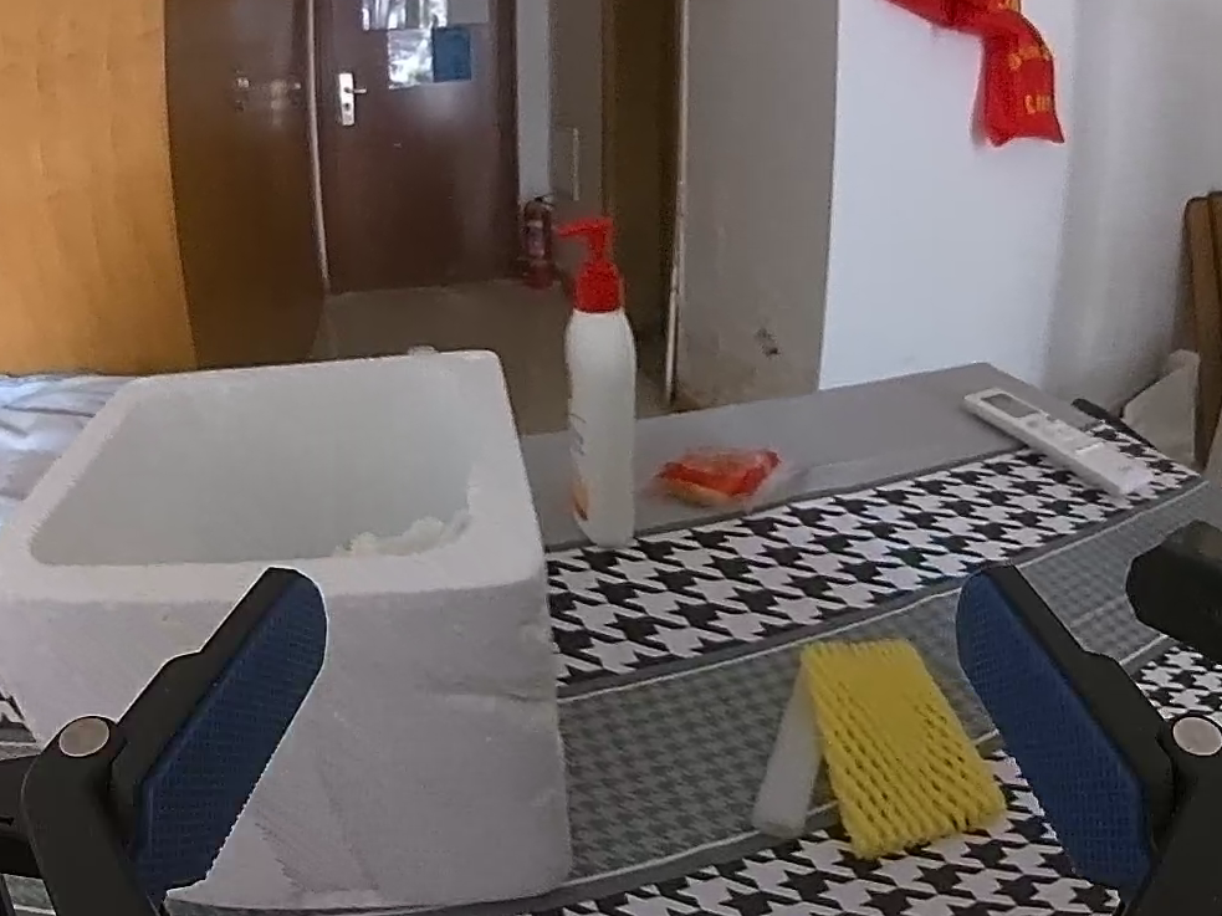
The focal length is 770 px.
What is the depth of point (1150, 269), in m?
1.885
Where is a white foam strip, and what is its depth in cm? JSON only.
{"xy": [786, 766], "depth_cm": 29.0}
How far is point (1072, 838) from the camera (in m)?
0.066
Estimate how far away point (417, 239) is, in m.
3.789
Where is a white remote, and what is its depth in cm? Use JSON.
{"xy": [1057, 439], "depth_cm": 55.5}
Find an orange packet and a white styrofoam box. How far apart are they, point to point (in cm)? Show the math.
Orange packet: pixel (717, 474), depth ≈ 51.7 cm
White styrofoam box: pixel (409, 707), depth ≈ 18.8 cm
Offset in the image plane ≈ 11.8 cm
Depth offset = 51.7 − 18.8 = 32.9 cm
Total distance = √(offset in the image plane² + depth offset²) = √(11.8² + 32.9²) = 35.0 cm
